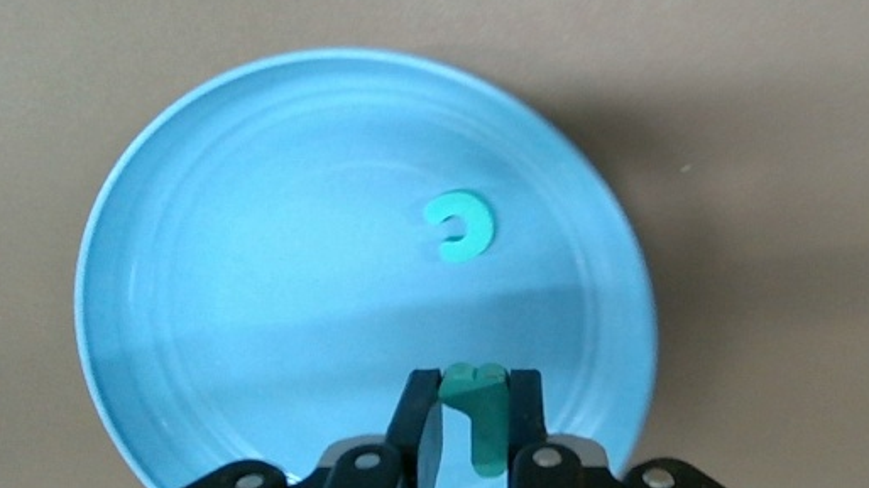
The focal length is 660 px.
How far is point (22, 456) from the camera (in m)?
0.26
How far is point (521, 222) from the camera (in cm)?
22.5
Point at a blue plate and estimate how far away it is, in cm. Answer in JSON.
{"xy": [269, 272], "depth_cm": 23.6}
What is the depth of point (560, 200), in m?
0.22
